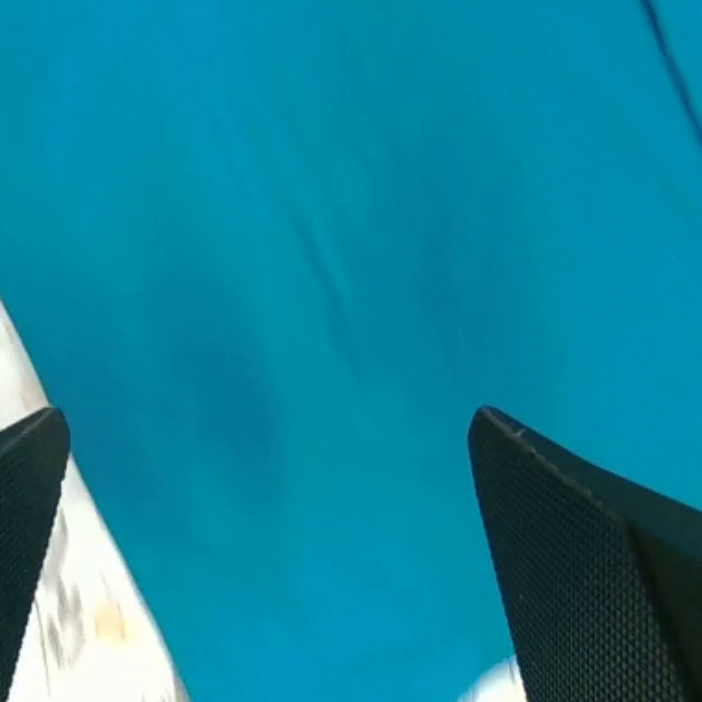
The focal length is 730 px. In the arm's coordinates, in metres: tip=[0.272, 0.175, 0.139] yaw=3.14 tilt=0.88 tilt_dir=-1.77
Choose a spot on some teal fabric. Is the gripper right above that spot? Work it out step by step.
Teal fabric: pixel (332, 165)
Going straight down, the gripper lands at: (195, 377)
Gap right in the image ≈ 0.052 m
Gap up in the image ≈ 0.080 m
Image right, in the arm's axes = (cos(yaw), sin(yaw)) = (cos(3.14), sin(3.14)) = (-1.000, 0.002)
Image up, in the arm's axes = (-sin(yaw), cos(yaw)) = (-0.002, -1.000)
Move = gap right * image right + gap up * image up = 0.052 * (-1.000, 0.002) + 0.080 * (-0.002, -1.000) = (-0.052, -0.080) m
Target = tip + move = (0.272, 0.175) + (-0.052, -0.080) = (0.220, 0.095) m
Distance to move = sqrt((-0.052)^2 + (-0.080)^2) = 0.095 m
Lined up (within 0.02 m)? 0.095 >= 0.02, so no
